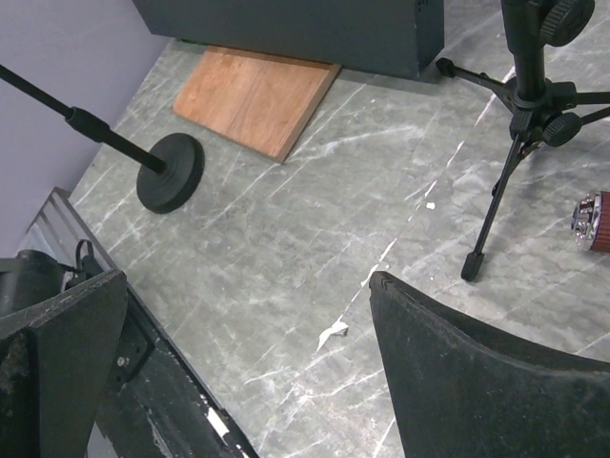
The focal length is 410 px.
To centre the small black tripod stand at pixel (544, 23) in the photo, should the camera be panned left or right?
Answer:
right
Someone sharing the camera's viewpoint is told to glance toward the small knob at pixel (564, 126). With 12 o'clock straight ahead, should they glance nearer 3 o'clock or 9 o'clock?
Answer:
3 o'clock
